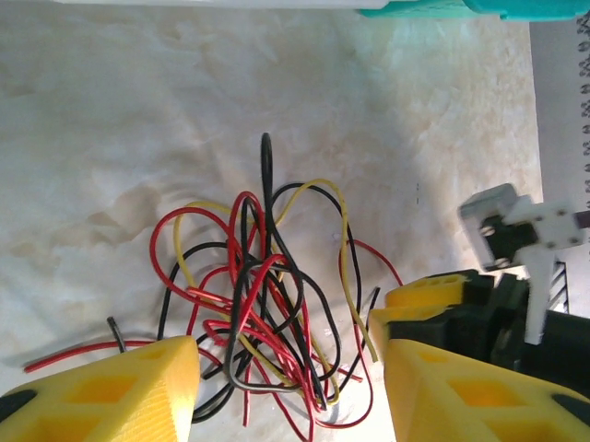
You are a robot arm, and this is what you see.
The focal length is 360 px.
The distance between the camera and the spot at 177,249 comes out to 22 cm.
From the lens, the spot at 149,183 is about 21 cm away.
Of the spot at 584,149 and the spot at 19,44, the camera is farther from the spot at 584,149.
